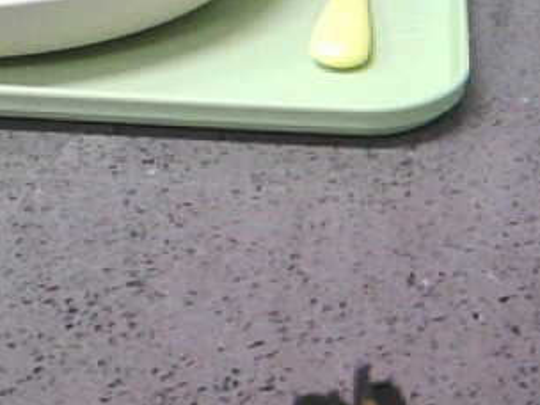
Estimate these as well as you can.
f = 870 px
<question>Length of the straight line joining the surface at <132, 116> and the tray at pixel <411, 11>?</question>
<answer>~138 millimeters</answer>
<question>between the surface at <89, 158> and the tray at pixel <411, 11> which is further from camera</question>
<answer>the tray at pixel <411, 11></answer>
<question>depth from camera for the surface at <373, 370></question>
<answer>~192 millimeters</answer>
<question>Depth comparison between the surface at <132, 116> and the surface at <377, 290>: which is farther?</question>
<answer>the surface at <132, 116></answer>
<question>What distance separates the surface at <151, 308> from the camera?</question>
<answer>~214 millimeters</answer>
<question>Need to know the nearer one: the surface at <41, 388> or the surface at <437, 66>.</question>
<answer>the surface at <41, 388></answer>
